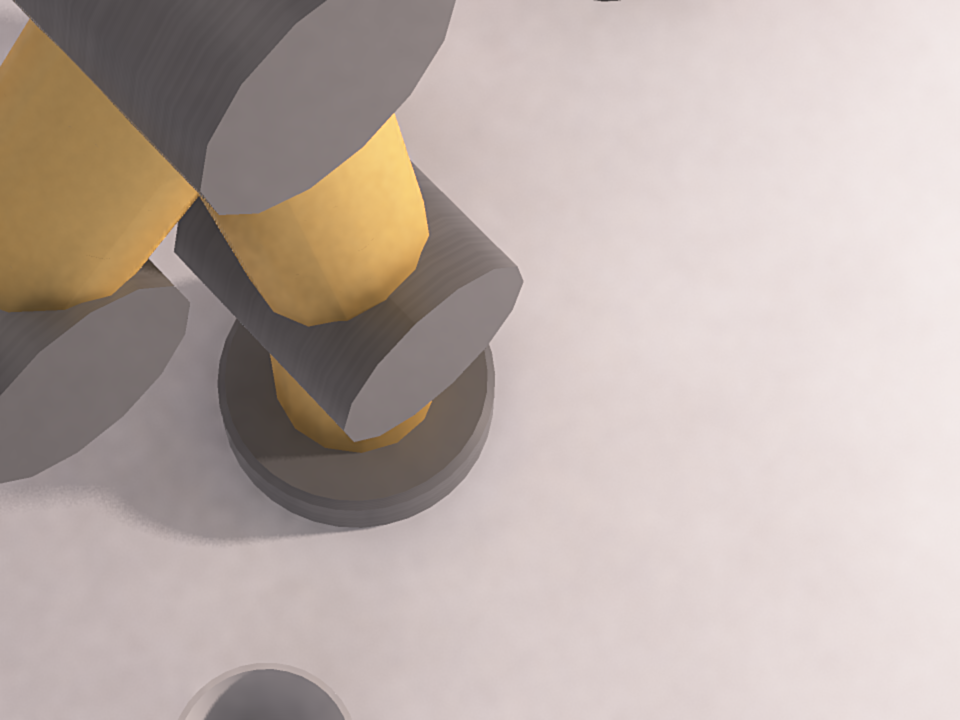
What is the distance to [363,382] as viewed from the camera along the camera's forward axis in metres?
0.94

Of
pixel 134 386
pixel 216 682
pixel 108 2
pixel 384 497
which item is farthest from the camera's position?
pixel 384 497

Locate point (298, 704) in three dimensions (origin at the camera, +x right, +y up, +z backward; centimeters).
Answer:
(-8.5, -16.2, -103.7)

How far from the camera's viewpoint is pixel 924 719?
1.10m

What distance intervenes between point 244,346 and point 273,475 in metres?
0.07

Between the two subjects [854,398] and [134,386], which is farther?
[854,398]

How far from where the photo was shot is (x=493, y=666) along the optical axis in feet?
3.62

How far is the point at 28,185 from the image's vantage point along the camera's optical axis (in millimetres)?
763

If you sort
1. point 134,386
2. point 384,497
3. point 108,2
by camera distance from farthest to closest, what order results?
point 384,497 → point 134,386 → point 108,2

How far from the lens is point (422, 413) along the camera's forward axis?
1105 millimetres

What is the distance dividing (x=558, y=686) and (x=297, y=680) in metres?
0.15

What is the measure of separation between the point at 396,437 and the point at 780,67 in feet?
1.06

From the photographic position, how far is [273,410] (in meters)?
1.11

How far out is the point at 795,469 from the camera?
45.17 inches

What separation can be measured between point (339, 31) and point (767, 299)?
552mm

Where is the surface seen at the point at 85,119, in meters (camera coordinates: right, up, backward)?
(-0.130, 0.079, -0.727)

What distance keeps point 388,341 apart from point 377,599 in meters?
0.22

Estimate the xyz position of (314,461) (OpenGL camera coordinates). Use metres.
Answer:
(-0.083, -0.051, -1.105)

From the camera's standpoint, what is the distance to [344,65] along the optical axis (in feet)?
2.28

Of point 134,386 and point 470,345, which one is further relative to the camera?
point 470,345

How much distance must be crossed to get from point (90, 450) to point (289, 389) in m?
0.14

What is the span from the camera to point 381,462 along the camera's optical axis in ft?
3.63

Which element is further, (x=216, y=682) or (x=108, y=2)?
(x=216, y=682)
